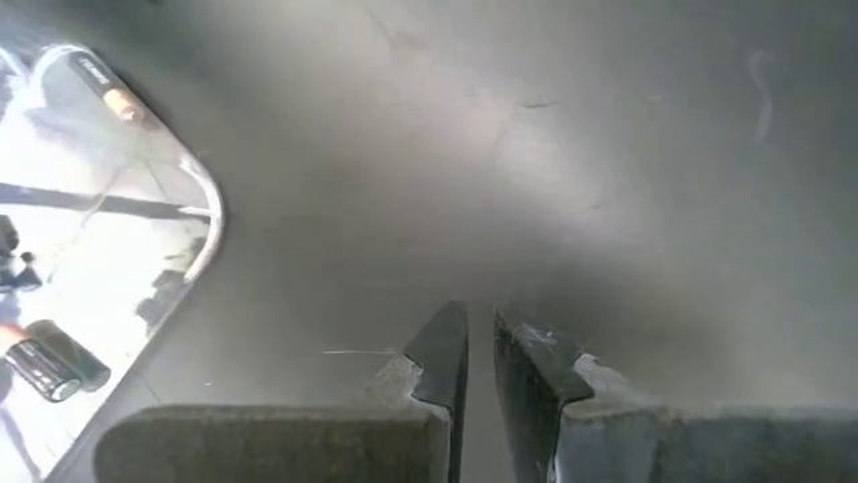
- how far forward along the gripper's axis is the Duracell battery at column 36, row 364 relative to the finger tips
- 8.4cm
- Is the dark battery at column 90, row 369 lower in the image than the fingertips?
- yes
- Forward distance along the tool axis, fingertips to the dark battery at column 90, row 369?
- 7.6cm
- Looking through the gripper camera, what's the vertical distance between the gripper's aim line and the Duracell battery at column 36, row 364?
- down 7.6cm
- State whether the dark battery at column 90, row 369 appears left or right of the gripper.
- left
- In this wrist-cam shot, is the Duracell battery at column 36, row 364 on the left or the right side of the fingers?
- left
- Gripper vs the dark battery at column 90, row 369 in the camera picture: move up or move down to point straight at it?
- down
